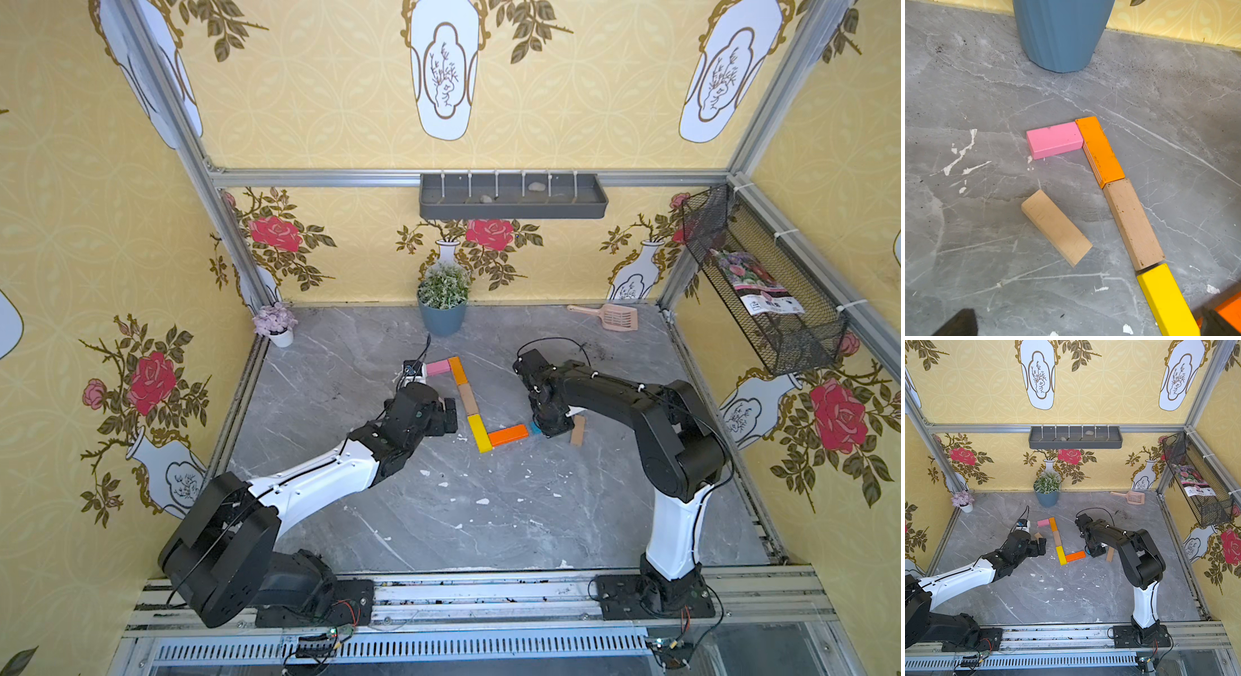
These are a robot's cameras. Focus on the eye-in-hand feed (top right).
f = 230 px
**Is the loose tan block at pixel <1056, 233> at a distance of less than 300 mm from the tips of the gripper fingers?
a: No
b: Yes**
b: Yes

